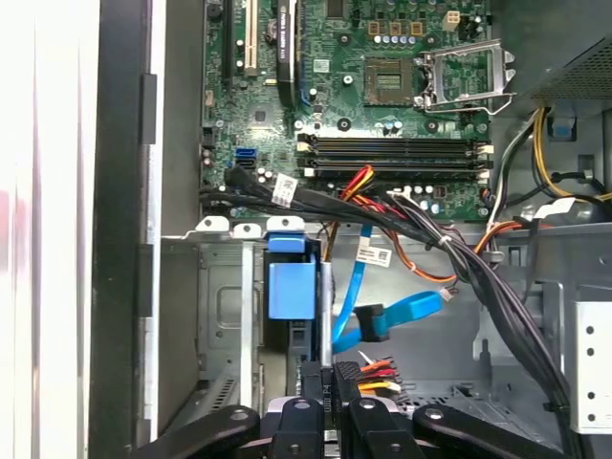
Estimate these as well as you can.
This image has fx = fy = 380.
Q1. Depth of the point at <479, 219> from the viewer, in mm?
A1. 321 mm.

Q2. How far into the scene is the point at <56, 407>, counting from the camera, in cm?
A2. 33.1 cm.

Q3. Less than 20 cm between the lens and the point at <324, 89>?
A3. Nope.

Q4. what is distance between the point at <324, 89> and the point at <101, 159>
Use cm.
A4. 21.4 cm.

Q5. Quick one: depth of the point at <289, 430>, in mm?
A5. 97 mm.

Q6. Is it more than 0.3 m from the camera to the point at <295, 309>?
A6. Nope.

